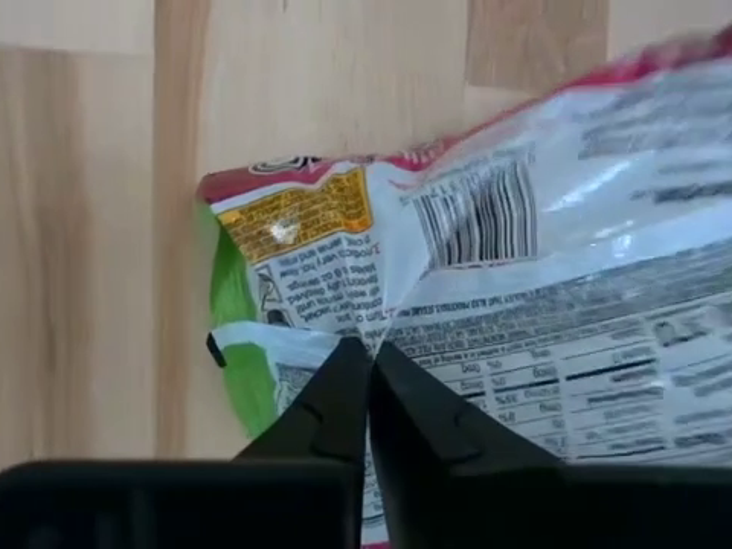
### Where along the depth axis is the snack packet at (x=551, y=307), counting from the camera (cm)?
about 13.5 centimetres

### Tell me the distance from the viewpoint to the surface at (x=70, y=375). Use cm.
about 12.5 centimetres

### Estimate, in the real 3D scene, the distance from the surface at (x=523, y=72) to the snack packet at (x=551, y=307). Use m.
about 0.071 metres

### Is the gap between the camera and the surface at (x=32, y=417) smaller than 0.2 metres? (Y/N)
Y

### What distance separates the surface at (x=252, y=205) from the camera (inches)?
about 4.7 inches

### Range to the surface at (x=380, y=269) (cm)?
about 11.8 centimetres

